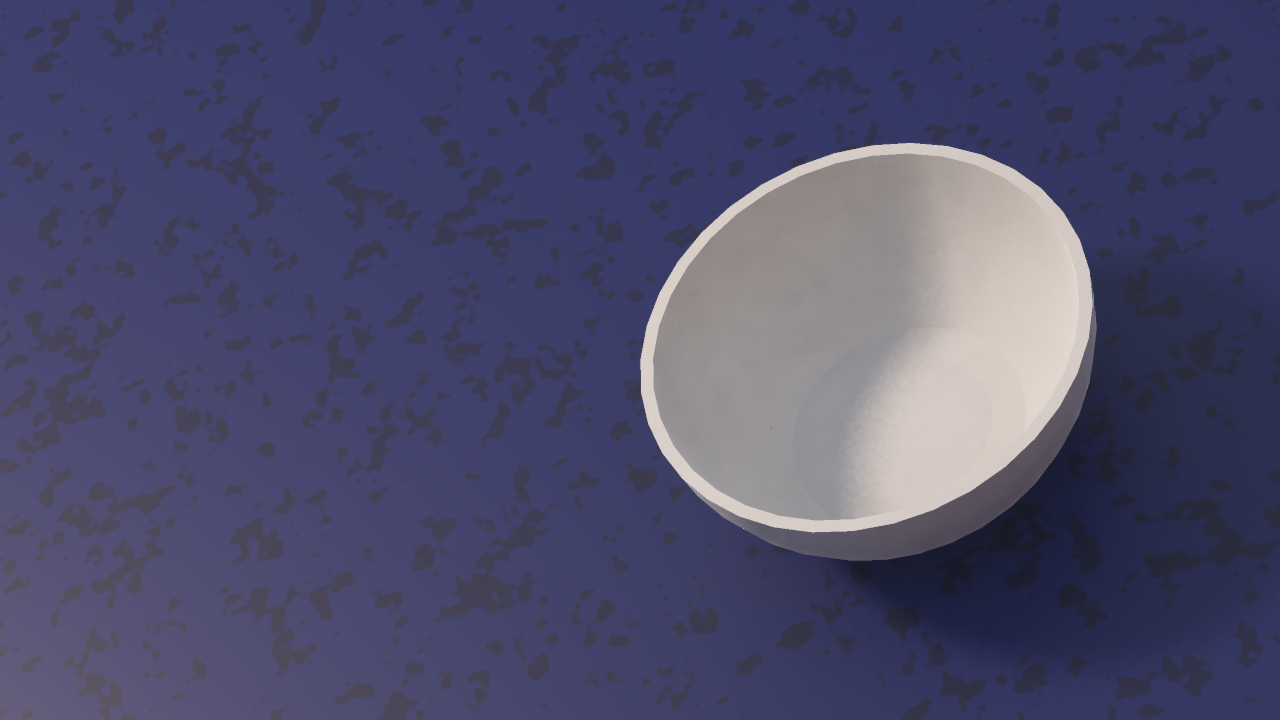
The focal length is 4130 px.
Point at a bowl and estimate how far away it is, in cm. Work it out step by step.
Location: (872, 351)
Edge pixels: (709, 505), (1046, 194)
Size in the image = sqrt((1046 - 709)**2 + (505 - 194)**2) = 459 px
Actual size ~ 10.5 cm
Depth = focal length * actual size / size in the image = 4130 * 10.5 / 459 = 94.5 cm
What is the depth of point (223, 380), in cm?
103.3
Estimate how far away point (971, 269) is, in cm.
96.0
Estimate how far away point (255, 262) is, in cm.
105.2
